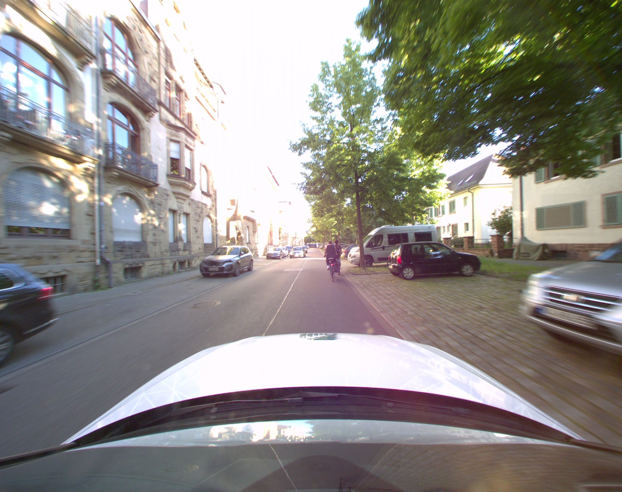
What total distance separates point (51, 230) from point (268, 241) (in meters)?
31.4

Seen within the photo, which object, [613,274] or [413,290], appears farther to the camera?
[413,290]

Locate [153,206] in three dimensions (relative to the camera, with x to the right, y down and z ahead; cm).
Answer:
(-814, -187, 1173)

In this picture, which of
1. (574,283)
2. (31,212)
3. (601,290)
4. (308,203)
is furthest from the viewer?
(308,203)

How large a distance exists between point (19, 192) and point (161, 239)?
19.0ft

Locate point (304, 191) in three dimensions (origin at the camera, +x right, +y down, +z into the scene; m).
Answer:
(-0.51, -2.53, 11.24)

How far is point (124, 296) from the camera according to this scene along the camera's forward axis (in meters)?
7.39

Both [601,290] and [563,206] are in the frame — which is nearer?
[601,290]

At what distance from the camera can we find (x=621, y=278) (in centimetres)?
246

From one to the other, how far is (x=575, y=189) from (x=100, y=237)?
71.7 feet

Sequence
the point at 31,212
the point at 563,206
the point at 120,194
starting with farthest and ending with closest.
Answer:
the point at 563,206 > the point at 120,194 > the point at 31,212

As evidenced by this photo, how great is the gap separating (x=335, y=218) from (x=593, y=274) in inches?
828

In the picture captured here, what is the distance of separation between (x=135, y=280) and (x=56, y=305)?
7395mm

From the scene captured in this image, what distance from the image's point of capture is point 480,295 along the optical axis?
235 inches

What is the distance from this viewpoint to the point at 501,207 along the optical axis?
19139mm

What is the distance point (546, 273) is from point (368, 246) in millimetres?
10830

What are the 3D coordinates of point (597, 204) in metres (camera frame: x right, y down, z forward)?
(13.48, -1.88, 11.10)

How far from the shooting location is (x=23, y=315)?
3.39 metres

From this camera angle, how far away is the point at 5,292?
3.25 meters

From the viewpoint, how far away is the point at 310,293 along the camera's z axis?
7.39 meters

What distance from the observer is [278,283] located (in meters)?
9.17

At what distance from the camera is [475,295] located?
19.6 feet

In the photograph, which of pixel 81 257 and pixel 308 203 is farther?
pixel 308 203
